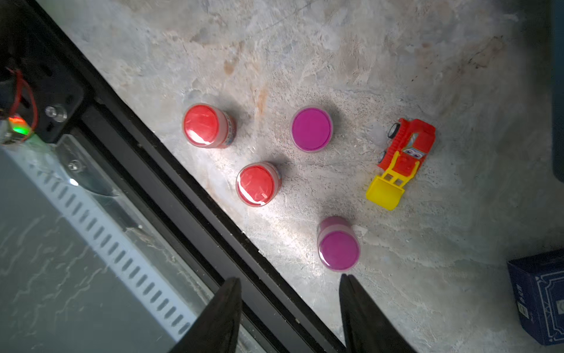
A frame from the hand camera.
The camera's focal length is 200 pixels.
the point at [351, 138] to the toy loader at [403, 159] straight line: 0.04 m.
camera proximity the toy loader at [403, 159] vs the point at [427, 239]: The toy loader at [403, 159].
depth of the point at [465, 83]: 0.16 m.
